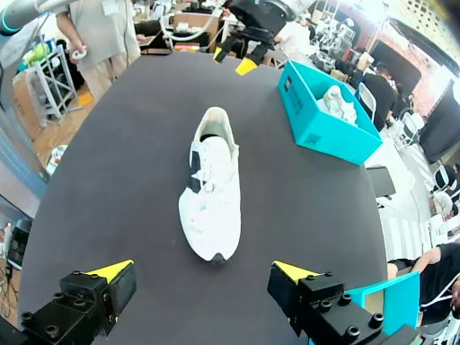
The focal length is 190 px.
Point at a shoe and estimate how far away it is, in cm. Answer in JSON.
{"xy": [209, 203], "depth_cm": 30.4}
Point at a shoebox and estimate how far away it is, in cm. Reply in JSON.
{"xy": [303, 84], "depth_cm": 44.2}
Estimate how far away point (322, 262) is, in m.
0.341
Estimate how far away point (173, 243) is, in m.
0.338
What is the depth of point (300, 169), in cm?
45.2
